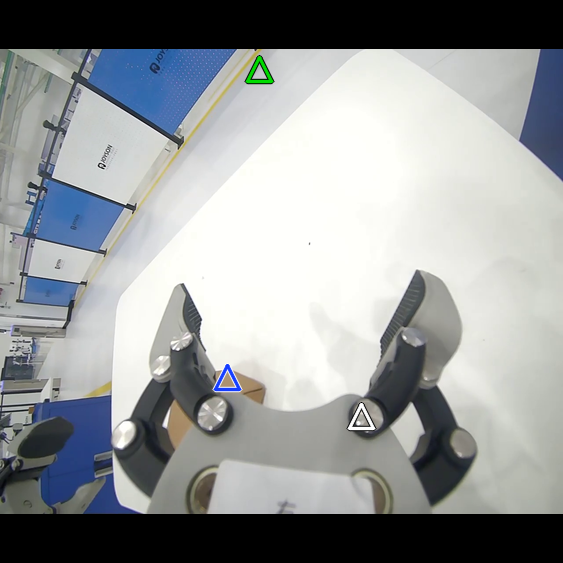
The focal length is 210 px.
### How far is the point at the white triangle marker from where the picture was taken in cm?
Roughly 5.6 cm.

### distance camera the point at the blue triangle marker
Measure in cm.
I'd say 29.7 cm.

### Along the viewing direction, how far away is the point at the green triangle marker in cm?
I'd estimate 195.8 cm.

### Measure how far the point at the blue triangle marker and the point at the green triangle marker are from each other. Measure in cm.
Just about 273.7 cm.

